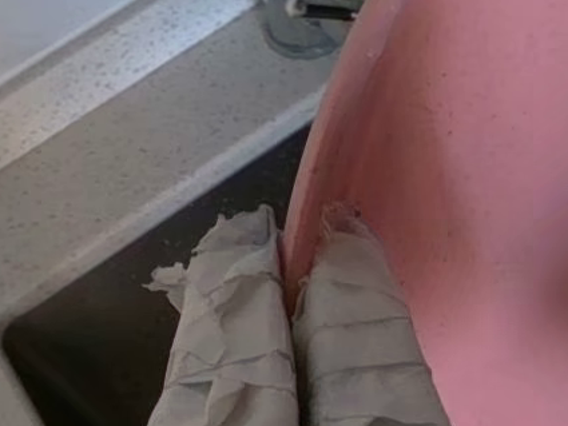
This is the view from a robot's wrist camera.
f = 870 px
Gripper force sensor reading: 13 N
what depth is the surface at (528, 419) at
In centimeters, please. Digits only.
17.6

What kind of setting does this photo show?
It shows a sink area with a dark basin set beside a pale speckled counter.

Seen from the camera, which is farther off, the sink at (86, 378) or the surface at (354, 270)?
sink at (86, 378)

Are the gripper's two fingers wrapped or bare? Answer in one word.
Wrapped

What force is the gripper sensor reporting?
The gripper force sensor is reporting 13 N.

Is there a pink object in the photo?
Yes, there is a large pink object on the right side.

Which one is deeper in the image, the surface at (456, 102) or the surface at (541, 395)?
surface at (541, 395)

